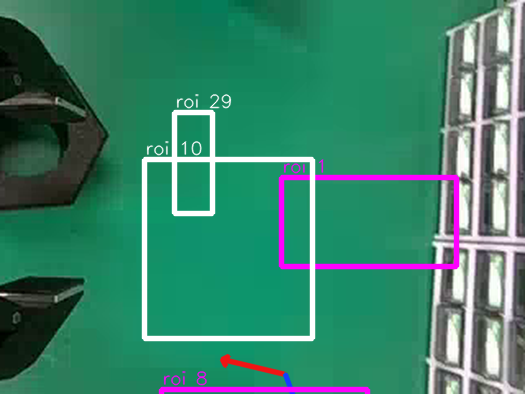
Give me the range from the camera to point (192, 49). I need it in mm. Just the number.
326

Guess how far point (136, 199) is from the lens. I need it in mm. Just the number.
289

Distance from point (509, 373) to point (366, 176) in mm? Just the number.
277

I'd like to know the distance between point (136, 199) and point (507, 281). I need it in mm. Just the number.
438

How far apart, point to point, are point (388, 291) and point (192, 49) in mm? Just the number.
372

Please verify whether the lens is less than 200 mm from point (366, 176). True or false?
false

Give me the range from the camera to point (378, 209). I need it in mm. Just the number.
467

